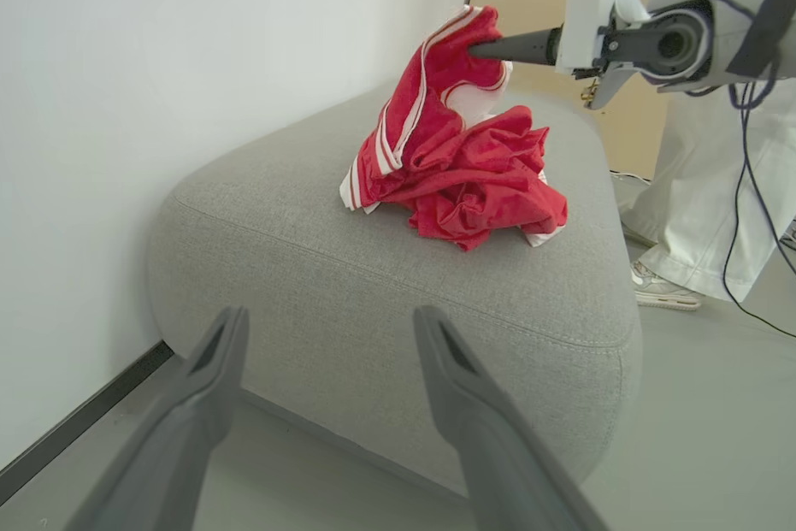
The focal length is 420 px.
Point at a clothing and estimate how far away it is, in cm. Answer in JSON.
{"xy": [468, 176], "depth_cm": 35.1}
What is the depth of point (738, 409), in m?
0.750
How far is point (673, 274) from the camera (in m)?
0.934
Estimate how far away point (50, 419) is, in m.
0.517
